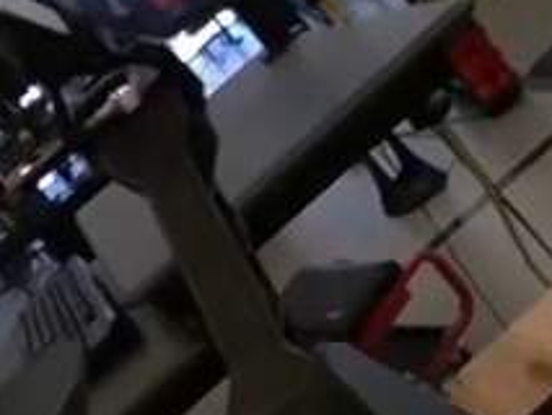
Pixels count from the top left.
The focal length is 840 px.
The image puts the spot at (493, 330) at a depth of 211 cm.
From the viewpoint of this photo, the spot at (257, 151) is 91 cm away.
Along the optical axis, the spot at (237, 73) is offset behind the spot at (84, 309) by 32 cm.
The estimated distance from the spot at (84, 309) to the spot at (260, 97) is 36 cm.
